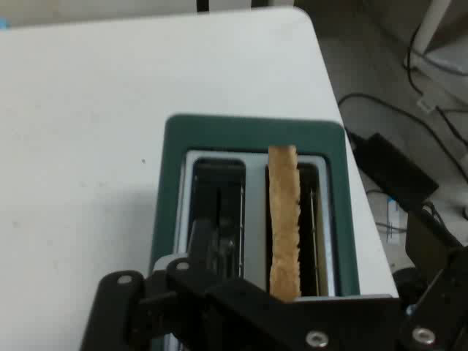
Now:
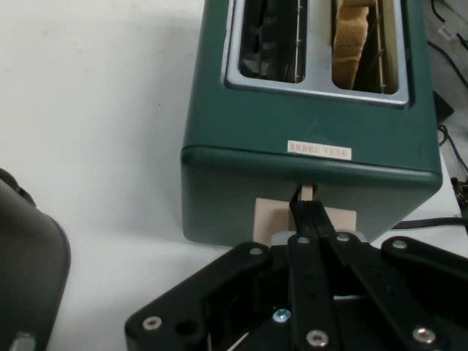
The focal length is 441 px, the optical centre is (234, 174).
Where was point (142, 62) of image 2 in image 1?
[110, 246]
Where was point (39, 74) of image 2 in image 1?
[9, 271]
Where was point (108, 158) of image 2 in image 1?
out of view
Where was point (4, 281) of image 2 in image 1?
out of view
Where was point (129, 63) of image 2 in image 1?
[96, 249]
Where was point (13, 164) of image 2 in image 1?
out of view
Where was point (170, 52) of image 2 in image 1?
[136, 232]
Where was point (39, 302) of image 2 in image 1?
out of view
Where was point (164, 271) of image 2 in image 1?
out of view
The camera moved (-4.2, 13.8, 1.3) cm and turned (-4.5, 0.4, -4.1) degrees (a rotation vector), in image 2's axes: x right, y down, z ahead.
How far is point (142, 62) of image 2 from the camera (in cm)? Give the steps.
In image 1: (110, 246)
Lens distortion: small
With the camera's turn undone = (110, 246) rotated by (4.5, -0.4, 4.1) degrees = (104, 202)
Disparity in y = 202 - 62 = 140 px
Pixels from centre = 202 - 174 = 28 px
Depth = (focal length × move down - pixels from centre × move ahead) / disparity = (441 × 13.8 - 28 × 1.3) / 140 = (6085.8 - 36.4) / 140 = 6049.4 / 140 = 43.2 cm
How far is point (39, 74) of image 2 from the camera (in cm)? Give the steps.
In image 1: (9, 271)
Lens distortion: small
With the camera's turn undone = (9, 271) rotated by (4.5, -0.4, 4.1) degrees = (3, 219)
Disparity in y = 219 - 74 = 145 px
Pixels from centre = 219 - 174 = 45 px
Depth = (focal length × move down - pixels from centre × move ahead) / disparity = (441 × 13.8 - 45 × 1.3) / 145 = (6085.8 - 58.5) / 145 = 6027.3 / 145 = 41.6 cm
